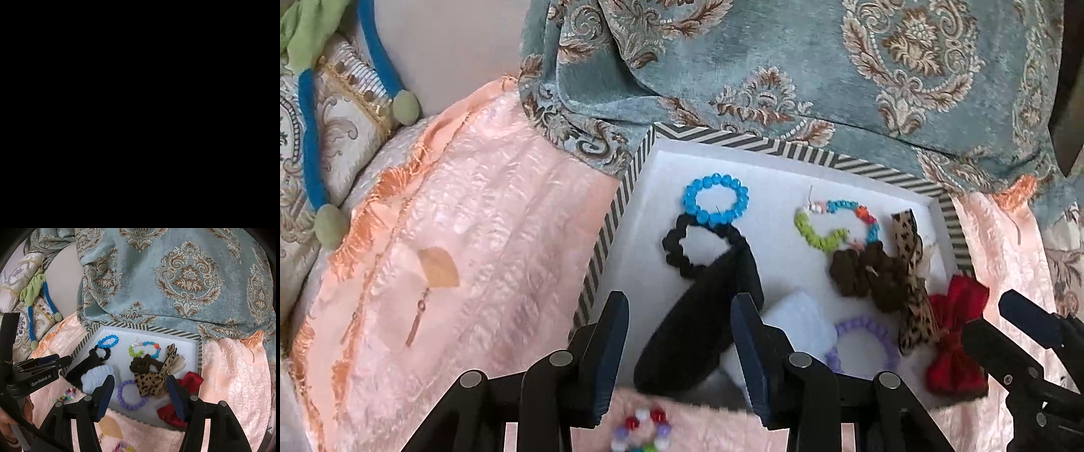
Question: Depth to the white fuzzy scrunchie near (96, 378), please. Answer in metres. Digits only.
Answer: 0.203

Question: Depth to the black pouch near (81, 367), please. Answer in metres. Digits only.
Answer: 0.221

Question: Depth to the red bow near (189, 381), please. Answer in metres. Digits only.
Answer: 0.174

Question: Depth to the teal damask cushion near (181, 276), please. Answer in metres. Digits only.
Answer: 0.246

